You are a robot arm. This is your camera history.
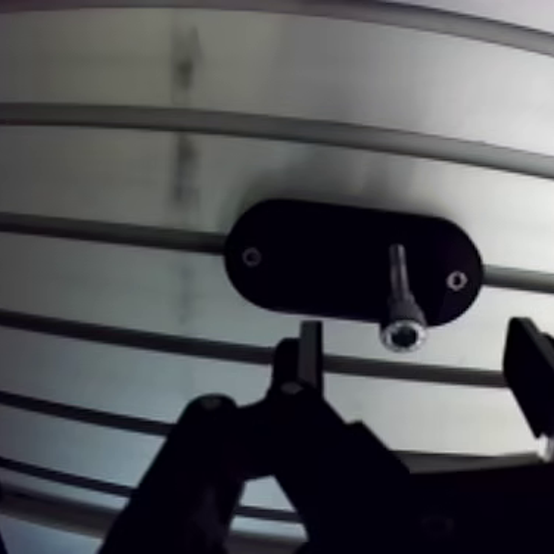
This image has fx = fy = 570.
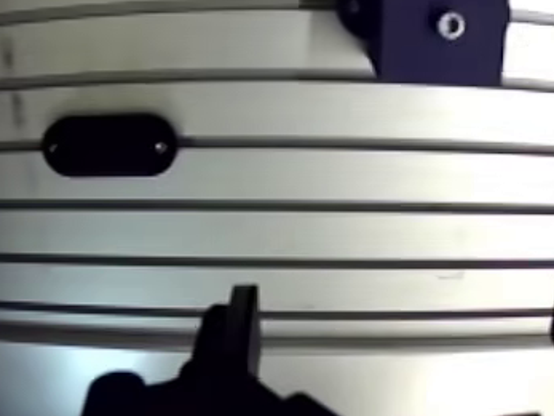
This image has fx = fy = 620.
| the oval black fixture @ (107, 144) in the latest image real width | 5 centimeters. |
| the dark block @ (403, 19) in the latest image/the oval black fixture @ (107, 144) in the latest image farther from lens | The oval black fixture. |
